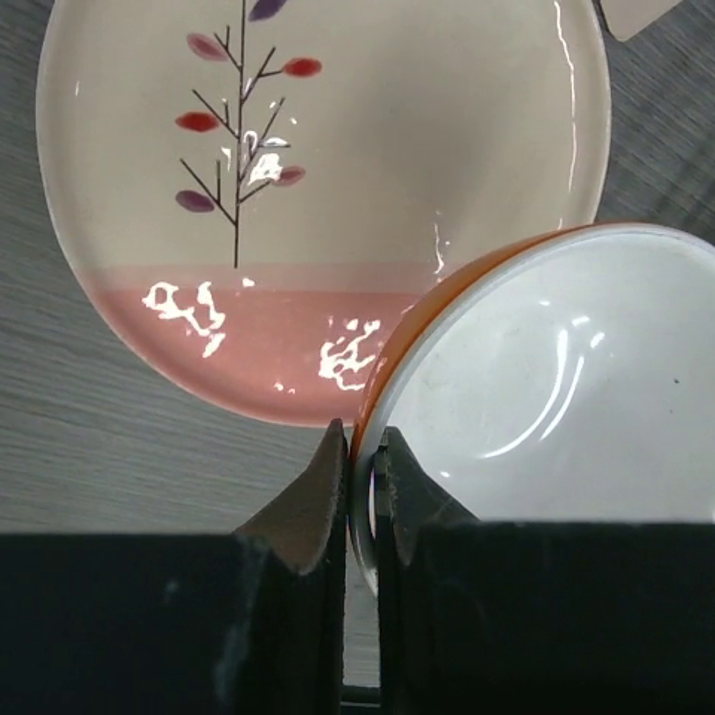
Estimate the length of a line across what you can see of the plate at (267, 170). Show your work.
Real span ≈ 20.6 cm
Edges: (51, 212), (595, 212)
Span in pixels = 595 - 51 = 544 px
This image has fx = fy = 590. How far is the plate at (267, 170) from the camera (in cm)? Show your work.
Distance from the camera = focal length × real span / span in pixels = 590 × 20.6 / 544 = 22.3 cm
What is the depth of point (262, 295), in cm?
22.9
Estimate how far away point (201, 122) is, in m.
0.20
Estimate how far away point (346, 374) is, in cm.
25.2
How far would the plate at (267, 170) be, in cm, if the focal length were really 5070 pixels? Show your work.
Distance from the camera = focal length × real span / span in pixels = 5070 × 20.6 / 544 = 192.0 cm
